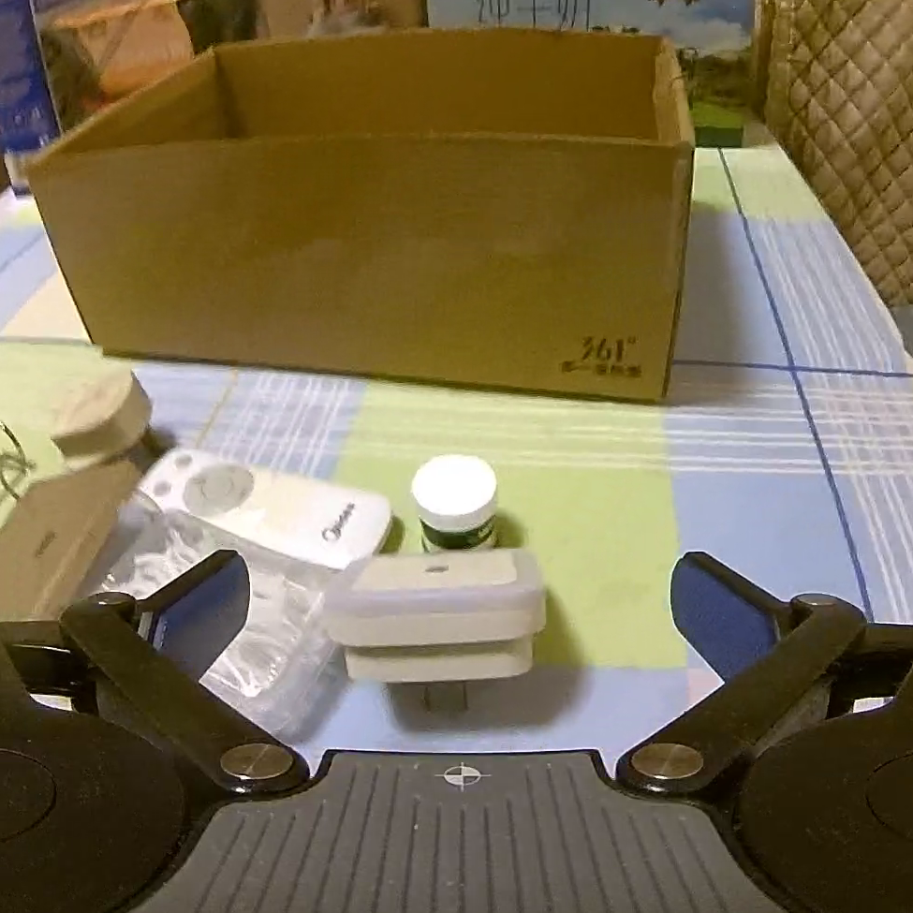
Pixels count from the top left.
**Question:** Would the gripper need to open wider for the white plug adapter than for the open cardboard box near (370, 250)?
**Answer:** no

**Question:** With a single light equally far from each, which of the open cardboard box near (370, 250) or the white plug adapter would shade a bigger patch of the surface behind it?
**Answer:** the open cardboard box

